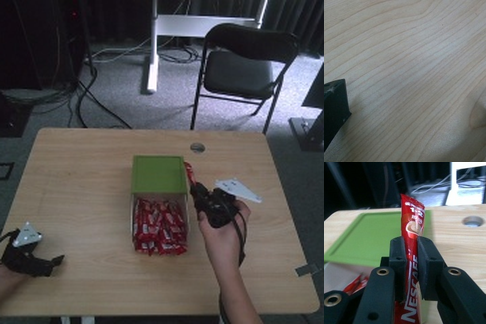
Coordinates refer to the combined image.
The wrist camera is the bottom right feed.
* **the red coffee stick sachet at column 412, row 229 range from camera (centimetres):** 10.9
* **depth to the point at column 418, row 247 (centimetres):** 9.8
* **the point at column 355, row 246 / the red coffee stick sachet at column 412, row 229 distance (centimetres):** 12.8
